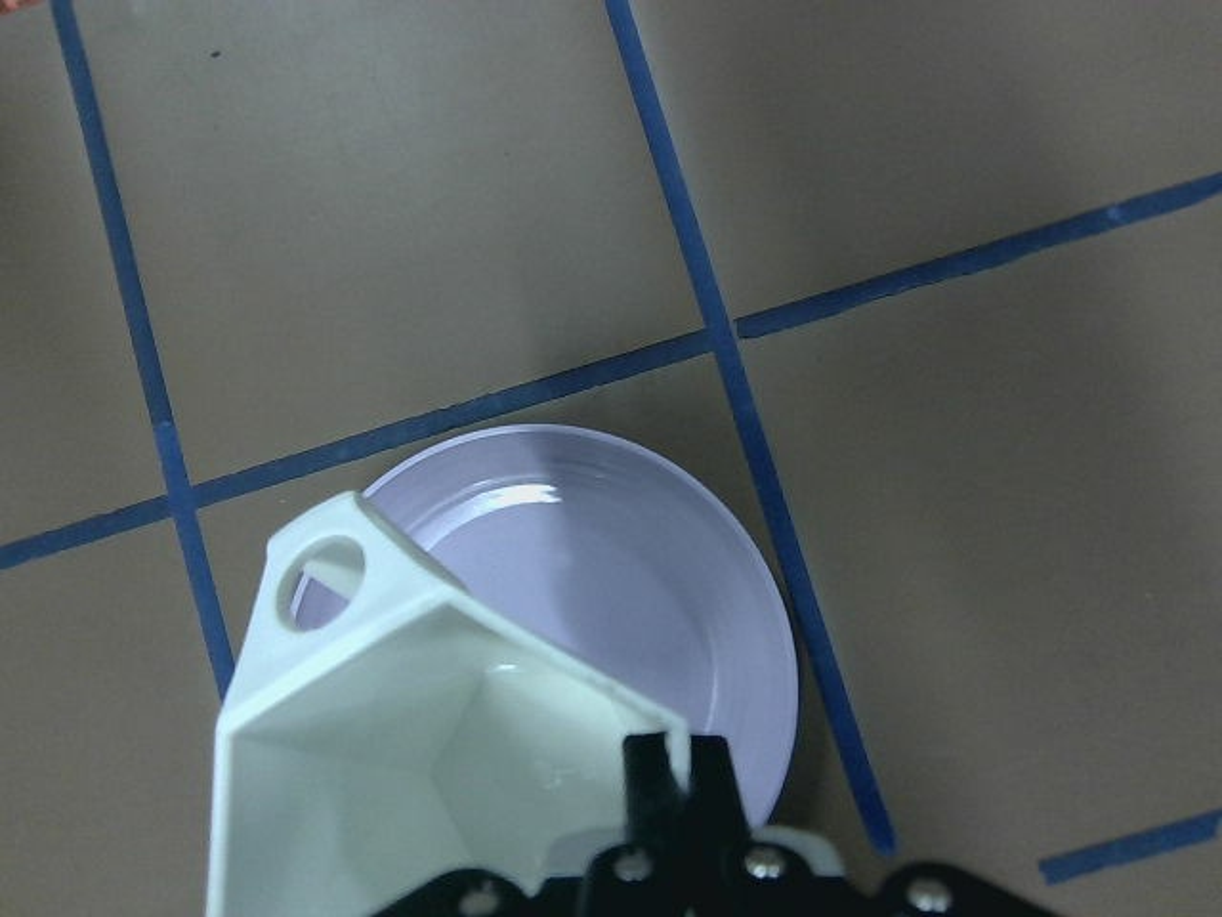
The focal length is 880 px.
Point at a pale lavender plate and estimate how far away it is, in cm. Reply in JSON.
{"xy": [569, 526], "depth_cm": 35.9}
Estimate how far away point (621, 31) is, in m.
0.375
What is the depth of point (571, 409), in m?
0.366
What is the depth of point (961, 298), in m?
0.360
